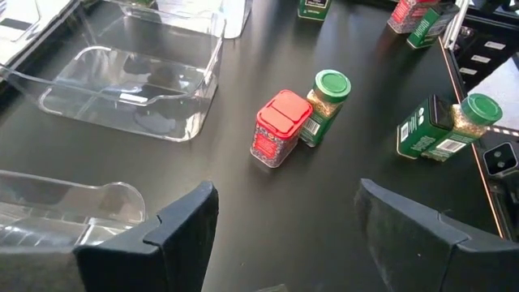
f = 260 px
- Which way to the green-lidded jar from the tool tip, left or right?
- right
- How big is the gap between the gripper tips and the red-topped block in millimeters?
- ~189mm
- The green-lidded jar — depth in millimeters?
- ~315mm
